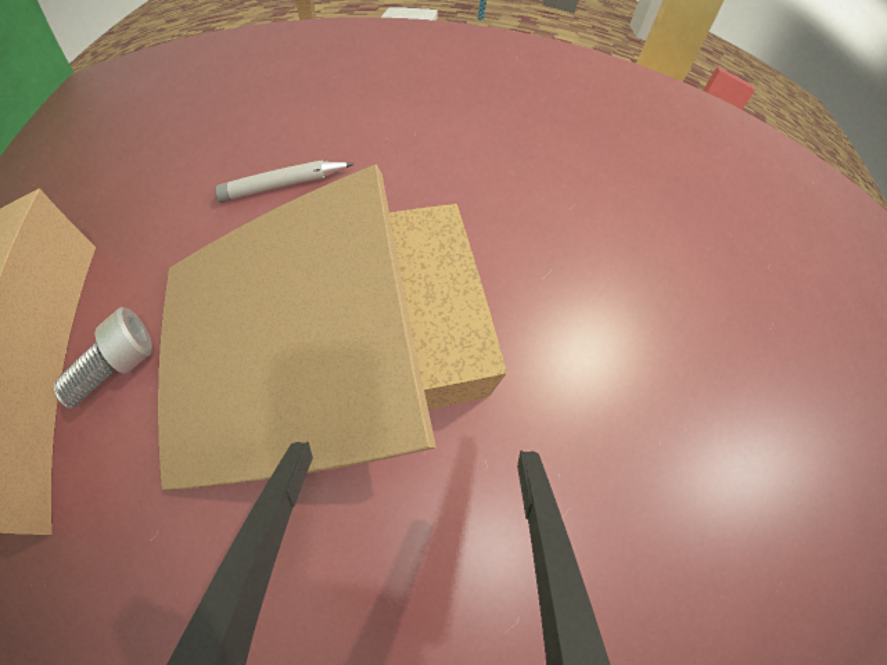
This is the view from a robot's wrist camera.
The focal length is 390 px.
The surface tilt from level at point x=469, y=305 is 0 degrees.
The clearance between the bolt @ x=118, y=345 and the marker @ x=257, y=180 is 9 cm.
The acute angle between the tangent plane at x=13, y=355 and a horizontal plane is 90 degrees.
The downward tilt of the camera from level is 67 degrees.
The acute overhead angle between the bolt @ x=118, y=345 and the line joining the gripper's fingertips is 40 degrees.
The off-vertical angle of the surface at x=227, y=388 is 72 degrees.
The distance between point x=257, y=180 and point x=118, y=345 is 13 cm.
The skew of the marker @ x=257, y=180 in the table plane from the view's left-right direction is 13 degrees.
